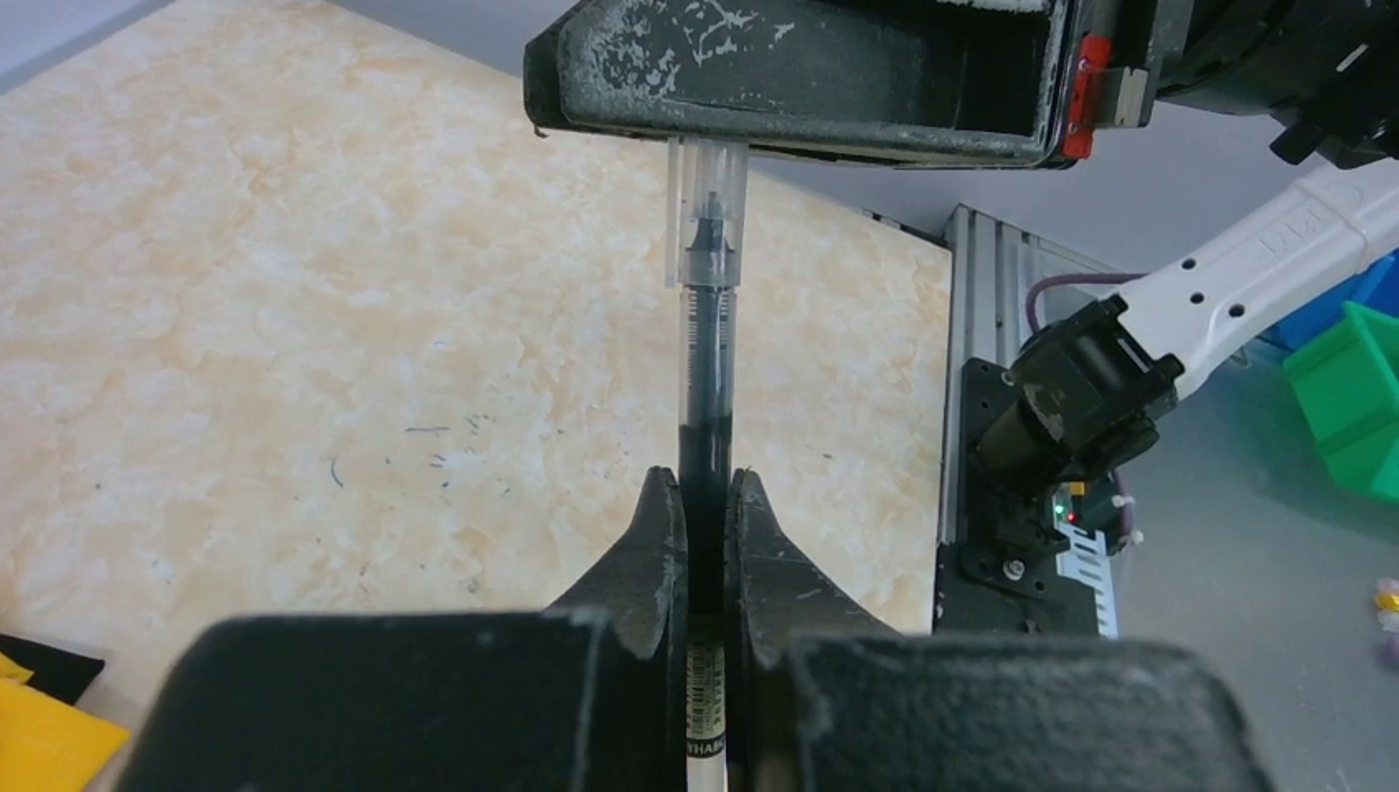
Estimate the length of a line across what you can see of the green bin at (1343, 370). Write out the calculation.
Physical span: about 14.8 cm
Edges: (1341, 322), (1341, 482)
Apparent span = 482 - 322 = 160 px
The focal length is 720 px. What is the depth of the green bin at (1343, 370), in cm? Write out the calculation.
Depth = focal length * physical span / apparent span = 720 * 14.8 / 160 = 66.6 cm
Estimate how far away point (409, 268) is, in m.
0.492
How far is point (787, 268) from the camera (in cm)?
59.9
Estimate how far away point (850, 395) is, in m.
0.536
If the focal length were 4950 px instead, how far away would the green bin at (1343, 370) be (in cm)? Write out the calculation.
Depth = focal length * physical span / apparent span = 4950 * 14.8 / 160 = 457.9 cm
